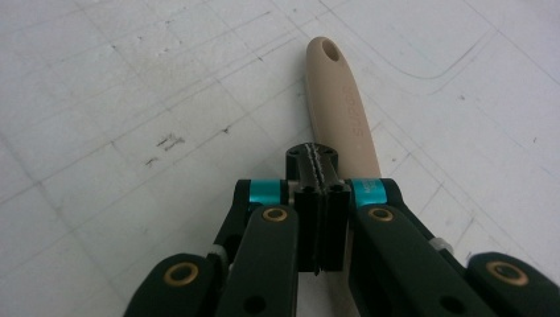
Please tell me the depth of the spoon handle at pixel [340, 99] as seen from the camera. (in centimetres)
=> Approximately 10.2 centimetres.
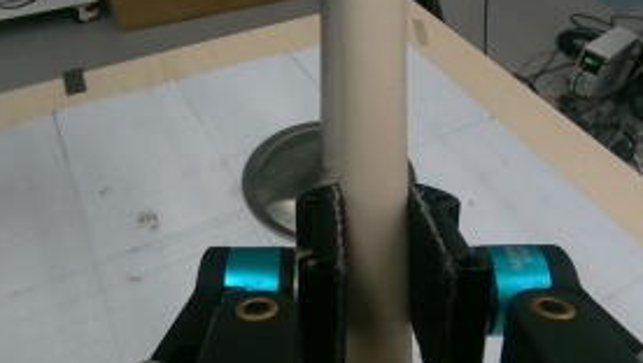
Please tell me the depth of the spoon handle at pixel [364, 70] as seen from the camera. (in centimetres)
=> Approximately 8.0 centimetres.
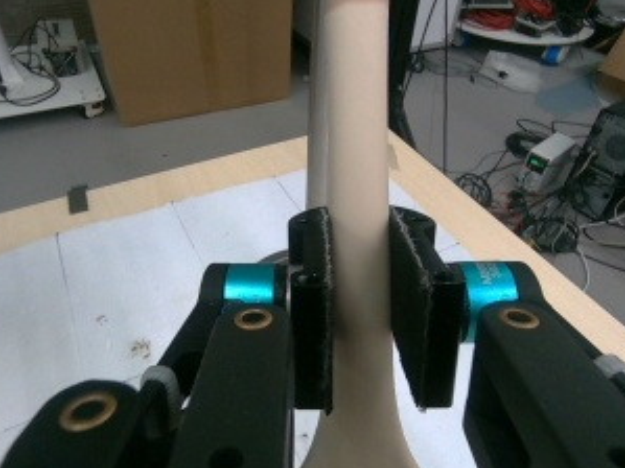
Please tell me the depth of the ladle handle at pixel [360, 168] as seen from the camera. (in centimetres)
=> Approximately 8.1 centimetres.
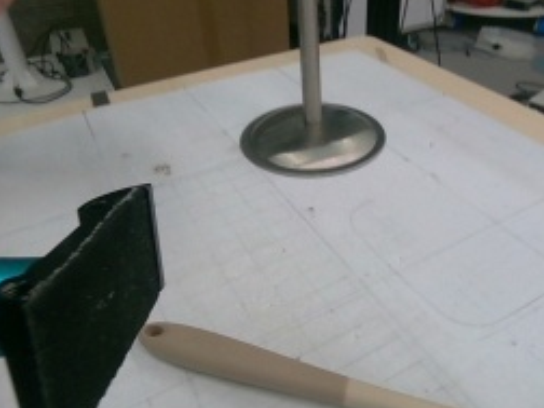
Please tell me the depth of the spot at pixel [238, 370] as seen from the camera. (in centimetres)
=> Approximately 26.3 centimetres.
